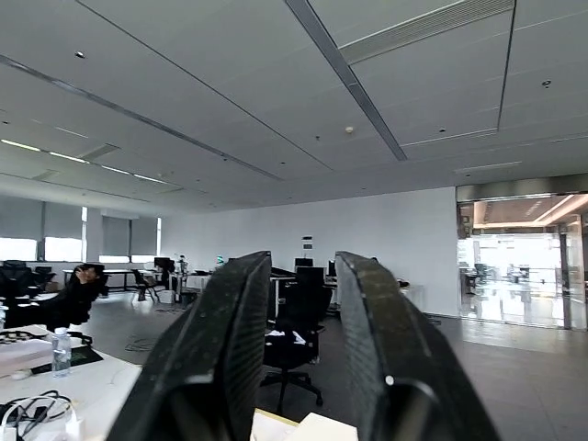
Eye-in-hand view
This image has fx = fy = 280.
- proximity winner the point at [423, 39] vs the point at [231, 265]: The point at [231, 265].
- the point at [307, 28] camera range: 1.82 m.
- the point at [143, 43] depth (from camera): 1.93 m.
- true distance the point at [377, 50] to the point at [143, 43]: 1.64 m.
- real distance the point at [231, 265] to the point at [412, 39]: 2.45 m.
- viewer distance to the point at [377, 50]: 2.01 m.
